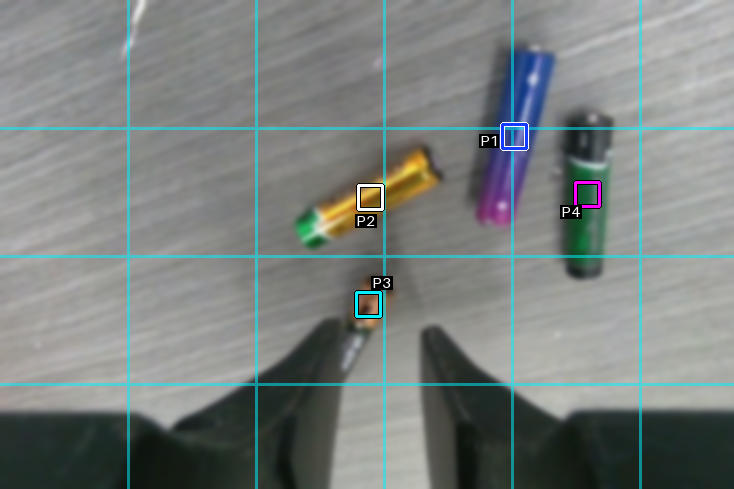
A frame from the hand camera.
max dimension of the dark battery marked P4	43 millimetres
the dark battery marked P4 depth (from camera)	125 millimetres
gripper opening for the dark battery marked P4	10 millimetres
